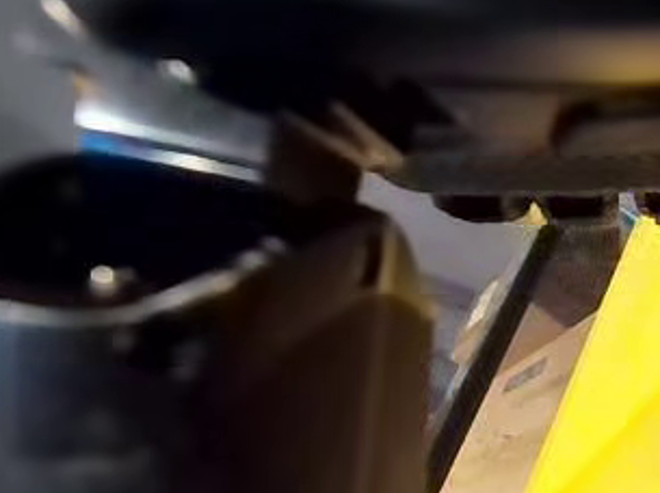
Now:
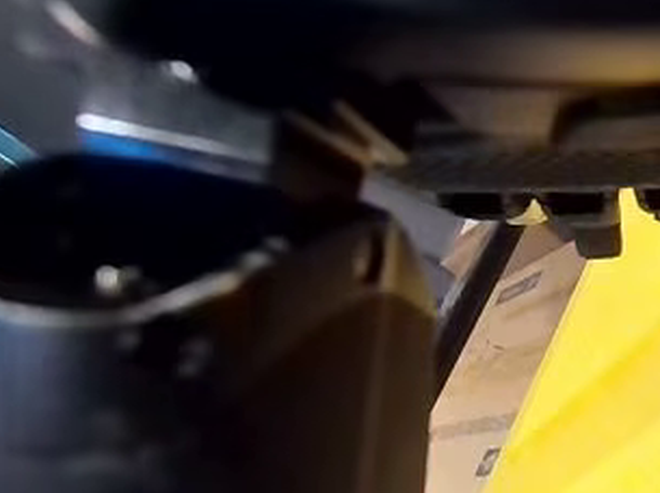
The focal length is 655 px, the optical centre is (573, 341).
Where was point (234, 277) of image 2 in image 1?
on the gripper
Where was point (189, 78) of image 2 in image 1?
on the gripper
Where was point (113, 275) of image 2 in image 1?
on the gripper
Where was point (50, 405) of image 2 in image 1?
on the gripper
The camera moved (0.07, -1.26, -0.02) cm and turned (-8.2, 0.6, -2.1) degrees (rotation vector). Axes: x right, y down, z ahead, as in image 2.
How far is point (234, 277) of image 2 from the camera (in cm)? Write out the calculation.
In image 1: it moves with the camera, so can't triangulate
Depth ≈ 4.4 cm
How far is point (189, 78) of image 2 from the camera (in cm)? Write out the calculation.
In image 1: it moves with the camera, so can't triangulate
Depth ≈ 5.0 cm
